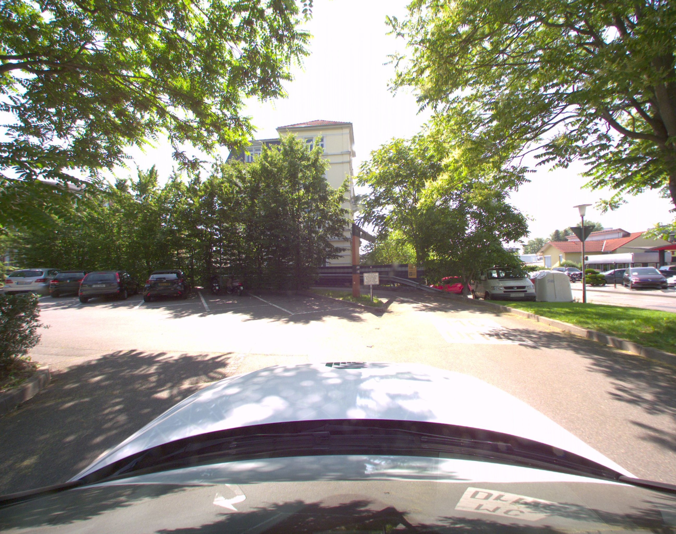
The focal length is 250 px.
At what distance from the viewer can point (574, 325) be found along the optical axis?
5.58 metres

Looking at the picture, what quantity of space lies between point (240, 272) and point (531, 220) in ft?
53.8

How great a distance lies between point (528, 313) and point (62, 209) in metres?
10.4

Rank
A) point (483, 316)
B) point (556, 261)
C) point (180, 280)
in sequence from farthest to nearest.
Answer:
point (556, 261) → point (180, 280) → point (483, 316)

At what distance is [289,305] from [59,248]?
21890 millimetres

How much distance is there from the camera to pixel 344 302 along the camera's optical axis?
10489 millimetres

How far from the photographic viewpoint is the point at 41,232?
12.9ft

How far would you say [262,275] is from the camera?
15116 mm

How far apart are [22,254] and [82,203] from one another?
81.3ft

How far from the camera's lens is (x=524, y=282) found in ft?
36.8

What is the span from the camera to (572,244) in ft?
157

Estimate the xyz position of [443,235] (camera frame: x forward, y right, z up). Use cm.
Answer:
(1153, 458, 136)

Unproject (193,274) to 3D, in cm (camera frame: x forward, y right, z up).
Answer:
(1676, -989, -61)

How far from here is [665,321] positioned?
508 centimetres

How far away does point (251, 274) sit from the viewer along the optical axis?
15418 millimetres

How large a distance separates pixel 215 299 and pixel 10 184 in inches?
406

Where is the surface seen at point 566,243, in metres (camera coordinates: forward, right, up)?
(48.17, 42.61, 4.16)

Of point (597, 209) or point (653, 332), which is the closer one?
point (653, 332)

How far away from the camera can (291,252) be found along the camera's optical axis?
1333 cm

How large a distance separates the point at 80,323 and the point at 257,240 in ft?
25.5

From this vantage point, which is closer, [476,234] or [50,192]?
[50,192]

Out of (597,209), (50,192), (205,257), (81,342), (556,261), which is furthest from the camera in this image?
(556,261)

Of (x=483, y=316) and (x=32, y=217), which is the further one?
(x=483, y=316)
